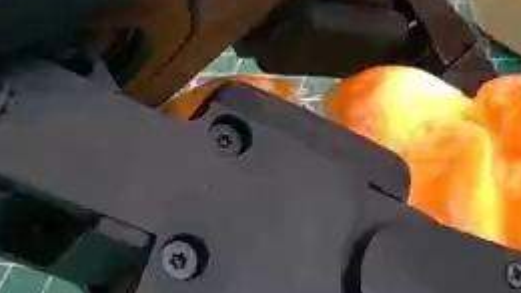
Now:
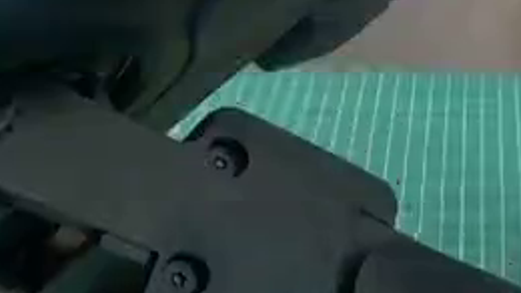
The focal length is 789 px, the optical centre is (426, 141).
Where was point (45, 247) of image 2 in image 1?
on the gripper
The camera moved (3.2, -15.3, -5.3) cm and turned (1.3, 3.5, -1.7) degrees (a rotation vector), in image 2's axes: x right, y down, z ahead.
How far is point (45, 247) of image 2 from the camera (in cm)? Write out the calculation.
In image 1: it moves with the camera, so can't triangulate
Depth by eye ≈ 7.0 cm
